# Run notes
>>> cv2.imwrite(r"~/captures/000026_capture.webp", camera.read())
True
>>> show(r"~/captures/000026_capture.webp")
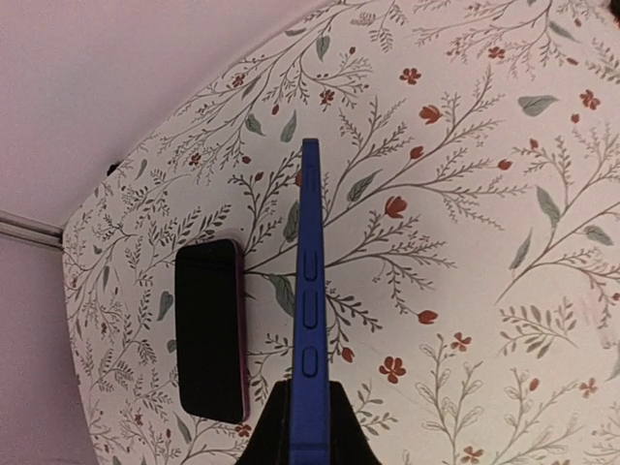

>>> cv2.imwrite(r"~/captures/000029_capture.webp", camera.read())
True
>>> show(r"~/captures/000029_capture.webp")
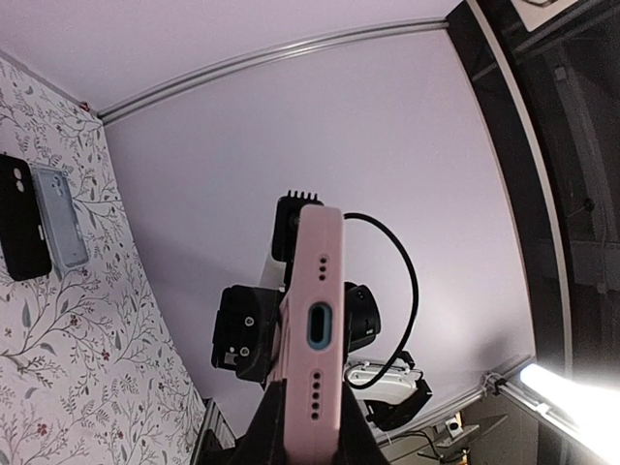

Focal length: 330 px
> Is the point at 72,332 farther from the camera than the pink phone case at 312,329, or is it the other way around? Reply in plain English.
Looking at the point at 72,332 and the pink phone case at 312,329, the one further back is the point at 72,332.
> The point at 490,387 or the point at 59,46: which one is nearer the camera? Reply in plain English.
Out of the point at 490,387 and the point at 59,46, closest to the camera is the point at 59,46.
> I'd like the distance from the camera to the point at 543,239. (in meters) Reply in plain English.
From the lens, the point at 543,239 is about 2.159 metres away.
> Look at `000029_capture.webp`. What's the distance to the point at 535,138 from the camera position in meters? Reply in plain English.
The point at 535,138 has a depth from the camera of 1.743 metres.
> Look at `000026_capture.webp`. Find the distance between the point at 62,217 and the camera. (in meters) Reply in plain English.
The z-distance from the camera to the point at 62,217 is 0.437 metres.
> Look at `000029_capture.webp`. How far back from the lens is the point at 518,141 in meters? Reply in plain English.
The point at 518,141 lies at roughly 2.117 metres from the camera.
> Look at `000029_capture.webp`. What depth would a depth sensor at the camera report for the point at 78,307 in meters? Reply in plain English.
From where the picture was taken, the point at 78,307 is about 0.368 metres away.
